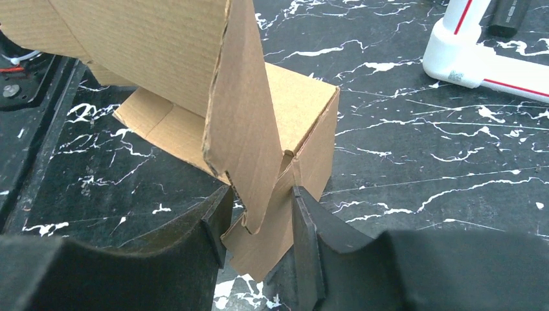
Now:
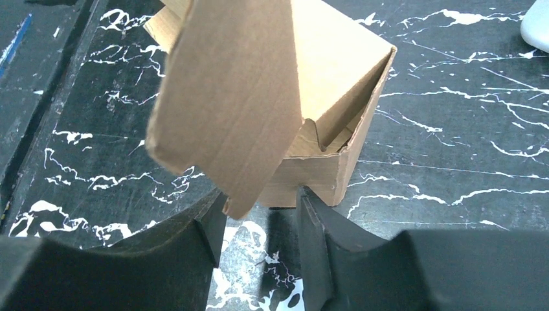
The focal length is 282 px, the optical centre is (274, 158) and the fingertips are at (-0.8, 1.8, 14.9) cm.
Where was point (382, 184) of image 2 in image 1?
[355, 208]
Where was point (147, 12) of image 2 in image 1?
[114, 101]
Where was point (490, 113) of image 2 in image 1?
[423, 132]
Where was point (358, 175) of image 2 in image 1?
[334, 205]
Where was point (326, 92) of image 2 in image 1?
[294, 131]
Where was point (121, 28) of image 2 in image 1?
[89, 119]
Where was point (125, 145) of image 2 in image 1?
[105, 226]
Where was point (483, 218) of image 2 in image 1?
[445, 217]
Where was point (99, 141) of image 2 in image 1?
[76, 227]
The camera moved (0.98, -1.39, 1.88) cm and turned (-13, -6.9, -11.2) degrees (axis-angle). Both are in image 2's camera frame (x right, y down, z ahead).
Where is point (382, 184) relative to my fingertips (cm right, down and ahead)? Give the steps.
Match in image 1: (355, 208)
Lens distortion: small
With the camera's turn undone = (355, 208) rotated by (13, 6.9, 11.2) degrees = (386, 163)
Disparity in y = 163 − 184 = -21 px
Pixels from centre = 163 − 158 = 5 px
Depth = (focal length × move down − pixels from centre × move ahead) ÷ disparity = (282 × (-1.39) − 5 × 1.88) ÷ (-21) = (-391.98 − 9.4) ÷ (-21) = -401.38 ÷ (-21) = 19.1 cm
Right of the camera = (x − centre x) × depth ÷ focal length = (382 − 274) × 19.1 ÷ 282 = 7.3 cm
Down from the camera = (y − centre y) × depth ÷ focal length = (184 − 158) × 19.1 ÷ 282 = 1.8 cm
From the fingertips = (right, down, depth) − fingertips = (7.3, 1.8, 19.1) − (-0.8, 1.8, 14.9) = (8.1, 0.0, 4.2) cm
Would closing now pinch that exact spot? no
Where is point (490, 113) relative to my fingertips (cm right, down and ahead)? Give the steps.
Match in image 1: (423, 132)
Lens distortion: small
With the camera's turn undone = (423, 132) rotated by (13, 6.9, 11.2) degrees = (486, 98)
Disparity in y = 98 − 113 = -15 px
Pixels from centre = 98 − 158 = -60 px
Depth = (focal length × move down − pixels from centre × move ahead) ÷ disparity = (282 × (-1.39) − (-60) × 1.88) ÷ (-15) = (-391.98 − (-112.8)) ÷ (-15) = -279.18 ÷ (-15) = 18.6 cm
Right of the camera ≈ 14.4 cm
Down from the camera ≈ -3.0 cm
From the fingertips = (right, down, depth) − fingertips = (14.4, -3.0, 18.6) − (-0.8, 1.8, 14.9) = (15.2, -4.8, 3.7) cm
Would closing now pinch that exact spot? no
